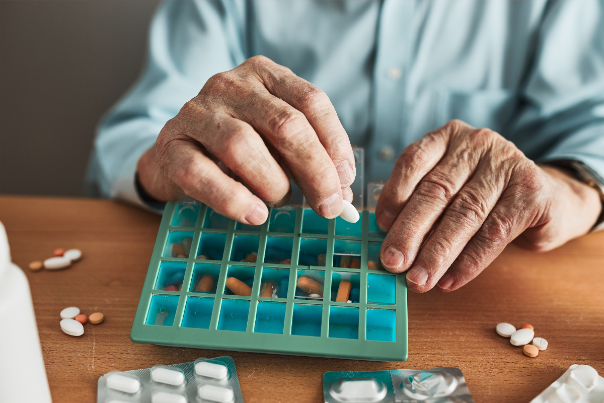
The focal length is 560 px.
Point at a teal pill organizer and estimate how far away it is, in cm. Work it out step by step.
Position in the image: (273, 285)
Endpoints: (147, 273), (405, 299)
Apparent size = √((405 - 147)² + (299 - 273)²) = 259 px
Actual size ≈ 19.0 cm
Distance from the camera = focal length × actual size / apparent size = 560 × 19.0 / 259 = 41.1 cm
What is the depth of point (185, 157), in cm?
39.6
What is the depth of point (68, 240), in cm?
54.9
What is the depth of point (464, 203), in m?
0.440
